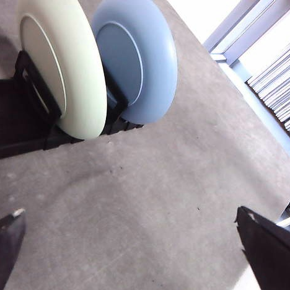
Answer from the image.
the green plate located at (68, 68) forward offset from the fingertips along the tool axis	7 in.
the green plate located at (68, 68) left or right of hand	Left.
